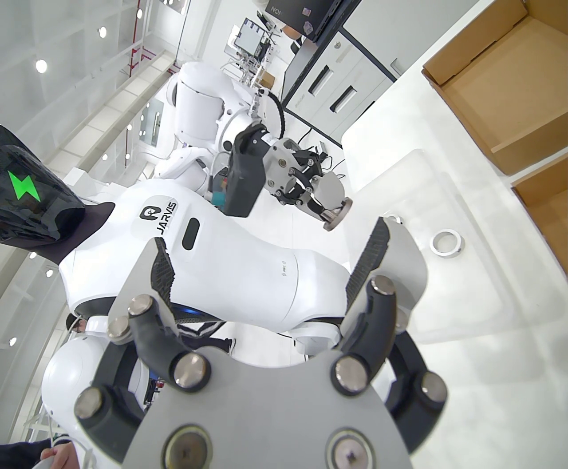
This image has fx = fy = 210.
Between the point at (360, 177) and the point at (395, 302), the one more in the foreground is the point at (395, 302).
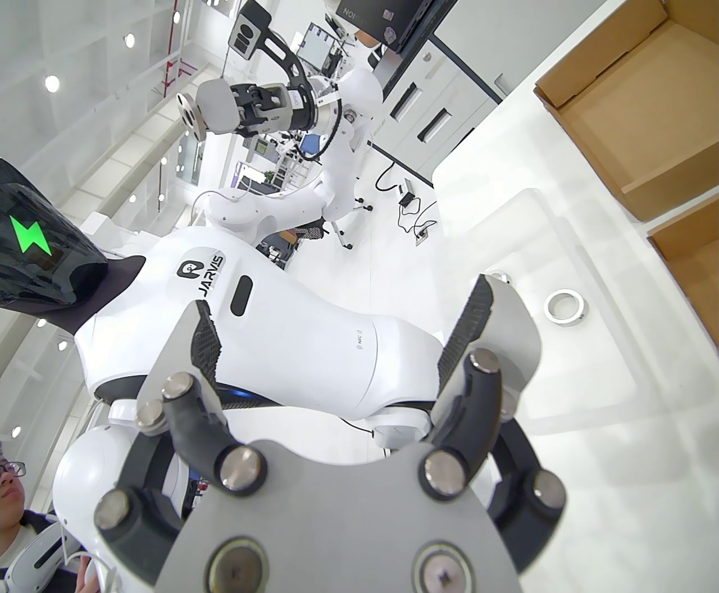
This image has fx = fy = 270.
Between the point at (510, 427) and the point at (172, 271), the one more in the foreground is the point at (510, 427).
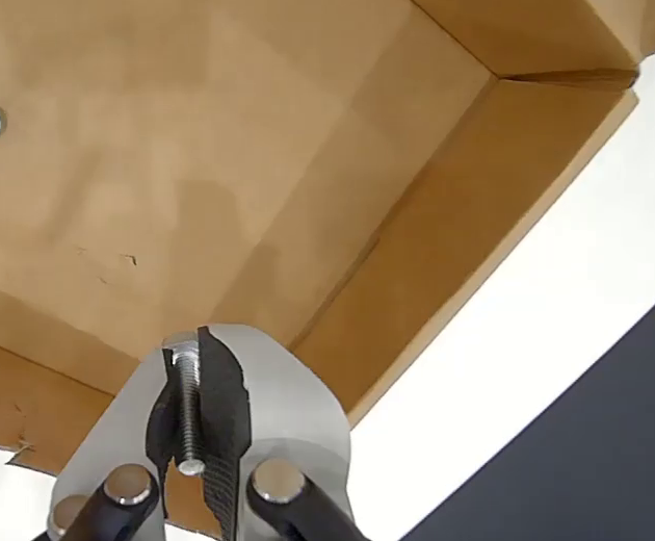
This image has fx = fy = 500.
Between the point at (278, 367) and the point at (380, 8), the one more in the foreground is the point at (278, 367).
